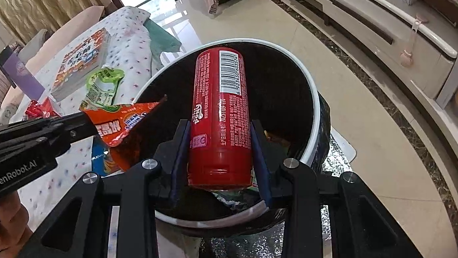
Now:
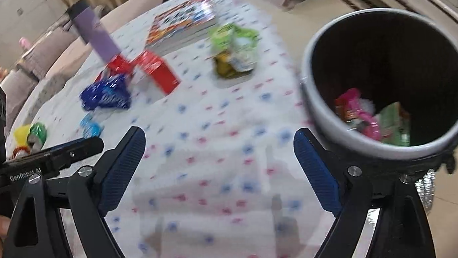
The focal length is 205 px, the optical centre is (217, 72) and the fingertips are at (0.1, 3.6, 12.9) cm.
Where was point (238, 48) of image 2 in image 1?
[101, 95]
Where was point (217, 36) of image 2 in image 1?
[90, 83]
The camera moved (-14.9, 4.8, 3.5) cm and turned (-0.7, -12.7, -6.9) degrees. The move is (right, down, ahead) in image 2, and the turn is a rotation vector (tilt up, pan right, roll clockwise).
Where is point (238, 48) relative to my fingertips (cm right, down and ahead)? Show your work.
Match in image 1: (101, 95)
Lens distortion: too large to triangulate
Depth ≈ 28.1 cm
Right of the camera = (x − centre x) × depth ÷ focal length = (238 − 217) × 28.1 ÷ 205 = 2.9 cm
Down from the camera = (y − centre y) × depth ÷ focal length = (48 − 72) × 28.1 ÷ 205 = -3.3 cm
From the fingertips = (right, down, depth) − fingertips = (2.9, -3.3, 28.1) − (0.1, 3.6, 12.9) = (2.8, -6.9, 15.2) cm
Between the fingers? no
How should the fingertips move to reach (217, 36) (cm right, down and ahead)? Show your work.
Match in image 1: (90, 83)
Lens distortion: too large to triangulate
Depth ≈ 31.6 cm
Right of the camera = (x − centre x) × depth ÷ focal length = (217 − 217) × 31.6 ÷ 205 = 0.0 cm
Down from the camera = (y − centre y) × depth ÷ focal length = (36 − 72) × 31.6 ÷ 205 = -5.5 cm
From the fingertips = (right, down, depth) − fingertips = (0.0, -5.5, 31.6) − (0.1, 3.6, 12.9) = (-0.1, -9.1, 18.7) cm
Between the fingers? no
